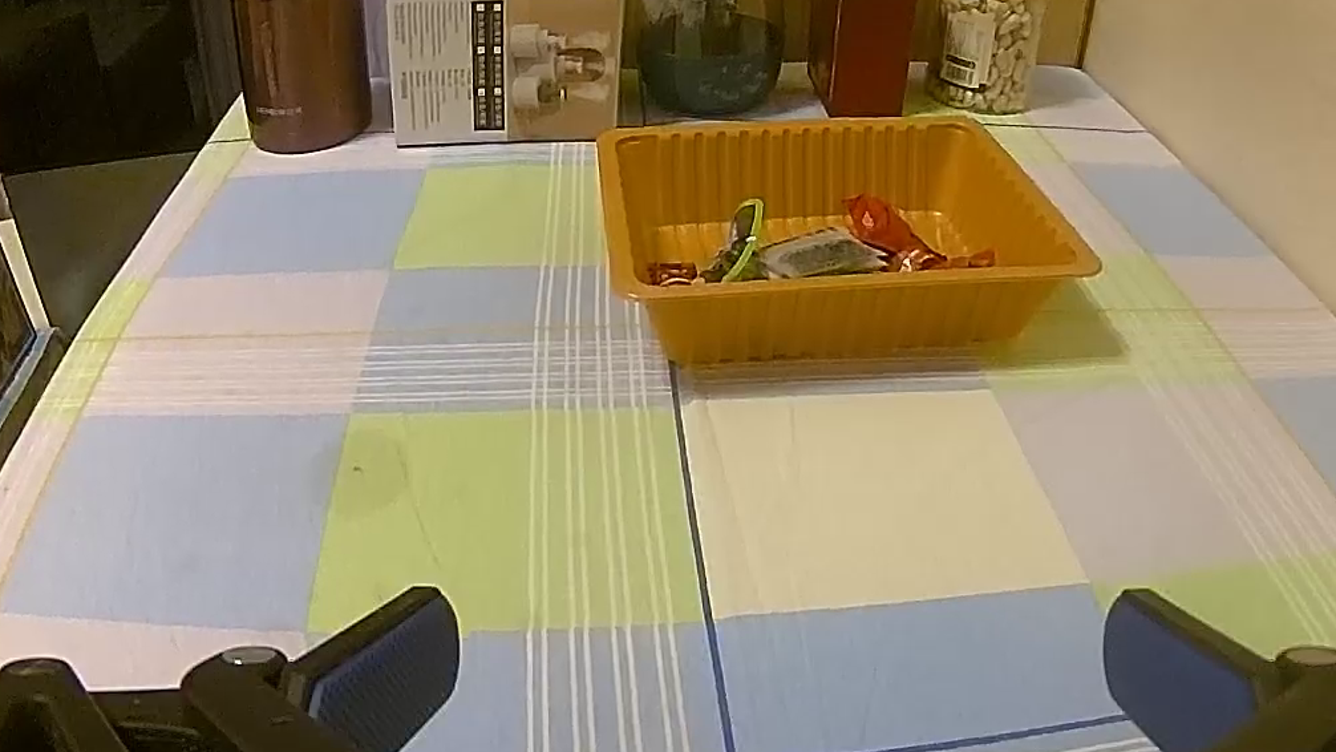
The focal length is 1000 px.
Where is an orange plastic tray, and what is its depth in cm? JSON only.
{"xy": [672, 184], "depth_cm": 66.7}
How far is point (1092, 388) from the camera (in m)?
0.56
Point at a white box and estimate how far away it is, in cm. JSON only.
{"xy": [502, 39], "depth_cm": 71.8}
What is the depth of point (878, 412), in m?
0.53
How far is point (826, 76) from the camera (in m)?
0.84
